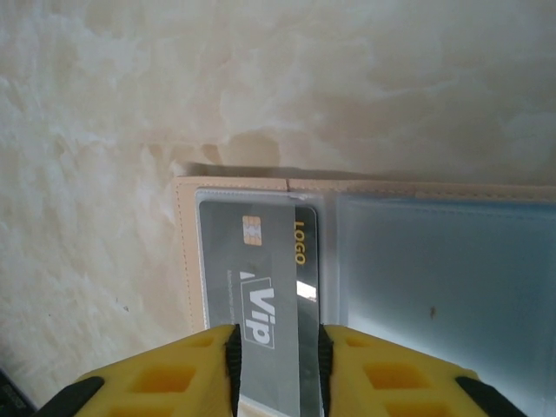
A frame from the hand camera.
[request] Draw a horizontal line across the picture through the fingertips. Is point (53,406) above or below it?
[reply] below
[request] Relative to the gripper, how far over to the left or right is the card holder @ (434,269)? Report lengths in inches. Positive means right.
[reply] +2
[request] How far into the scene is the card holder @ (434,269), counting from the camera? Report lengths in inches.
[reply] 4
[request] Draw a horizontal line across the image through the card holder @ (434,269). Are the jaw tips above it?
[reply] no
